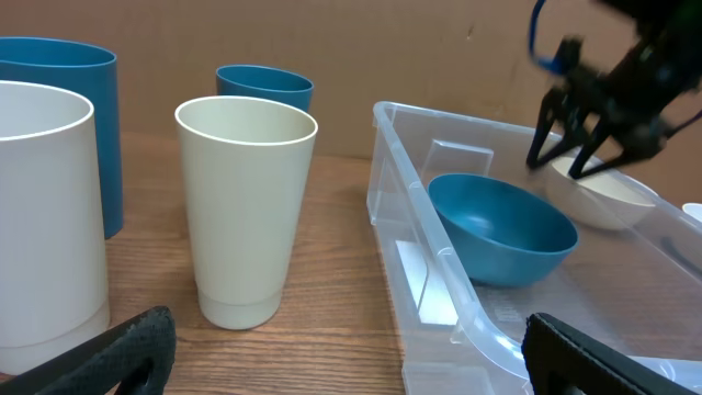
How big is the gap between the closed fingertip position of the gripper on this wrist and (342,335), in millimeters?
221

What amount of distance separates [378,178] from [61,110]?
29.2 centimetres

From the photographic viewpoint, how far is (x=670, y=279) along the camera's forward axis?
0.320m

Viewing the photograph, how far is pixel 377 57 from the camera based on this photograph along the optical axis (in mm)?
547

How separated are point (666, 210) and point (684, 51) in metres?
0.143

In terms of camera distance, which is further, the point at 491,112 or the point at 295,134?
the point at 491,112

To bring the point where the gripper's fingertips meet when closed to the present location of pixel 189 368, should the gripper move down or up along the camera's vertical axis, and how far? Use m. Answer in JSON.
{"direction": "down", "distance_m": 0.086}

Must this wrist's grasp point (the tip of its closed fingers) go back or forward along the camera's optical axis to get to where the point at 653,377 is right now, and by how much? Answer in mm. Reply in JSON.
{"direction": "back", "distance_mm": 34}

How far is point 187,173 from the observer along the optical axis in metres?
0.217

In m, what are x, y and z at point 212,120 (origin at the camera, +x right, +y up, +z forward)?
(-0.099, 0.056, 0.252)

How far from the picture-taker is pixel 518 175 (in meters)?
0.524

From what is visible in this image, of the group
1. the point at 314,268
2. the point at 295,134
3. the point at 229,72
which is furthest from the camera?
the point at 314,268

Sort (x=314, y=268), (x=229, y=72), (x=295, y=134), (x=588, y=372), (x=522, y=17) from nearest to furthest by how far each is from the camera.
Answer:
1. (x=588, y=372)
2. (x=295, y=134)
3. (x=229, y=72)
4. (x=314, y=268)
5. (x=522, y=17)

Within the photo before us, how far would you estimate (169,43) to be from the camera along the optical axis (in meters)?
0.500

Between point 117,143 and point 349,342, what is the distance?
0.272 m

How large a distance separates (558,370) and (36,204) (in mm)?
224

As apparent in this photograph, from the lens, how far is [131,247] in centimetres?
34.1

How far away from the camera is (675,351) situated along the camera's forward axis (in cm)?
30.7

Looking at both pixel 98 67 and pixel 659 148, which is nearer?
pixel 98 67

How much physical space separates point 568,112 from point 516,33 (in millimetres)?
272

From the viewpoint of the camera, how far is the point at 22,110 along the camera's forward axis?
21.3 centimetres

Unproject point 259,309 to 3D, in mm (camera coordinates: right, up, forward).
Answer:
(-73, -88, 281)

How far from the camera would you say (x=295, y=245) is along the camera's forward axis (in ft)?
1.290

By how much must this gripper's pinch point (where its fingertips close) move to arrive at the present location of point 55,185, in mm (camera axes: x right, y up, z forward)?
(-147, 40, 80)

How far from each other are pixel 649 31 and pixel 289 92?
325mm

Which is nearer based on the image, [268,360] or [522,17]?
[268,360]

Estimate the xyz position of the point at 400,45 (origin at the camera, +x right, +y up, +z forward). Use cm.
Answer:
(7.4, 23.4, 54.2)
